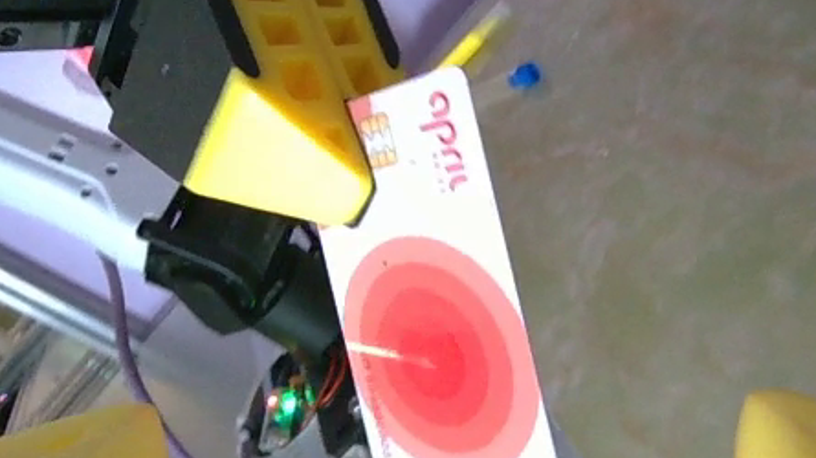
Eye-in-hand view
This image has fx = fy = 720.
Q1. Give me the side offset to the card, measured from the fingertips.
A1. Left by 0.2 inches

